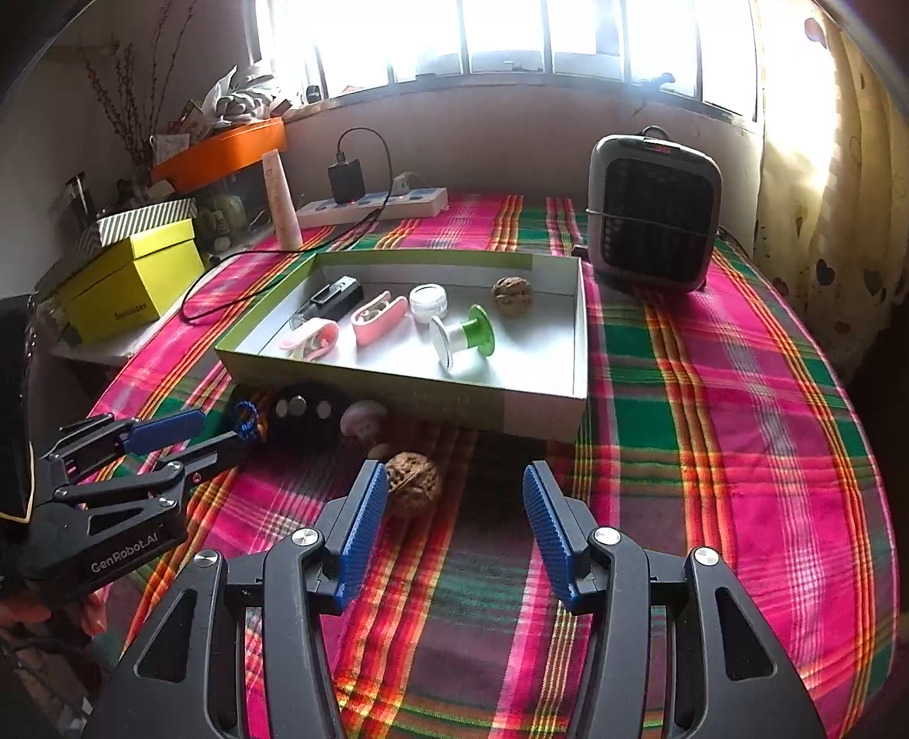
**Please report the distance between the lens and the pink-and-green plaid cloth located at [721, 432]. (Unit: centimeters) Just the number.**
16.2

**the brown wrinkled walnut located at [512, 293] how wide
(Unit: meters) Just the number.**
0.030

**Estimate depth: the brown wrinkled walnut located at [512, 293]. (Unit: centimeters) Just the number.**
23.7

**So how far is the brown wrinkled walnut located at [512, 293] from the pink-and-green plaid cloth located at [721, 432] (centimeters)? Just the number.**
16.7

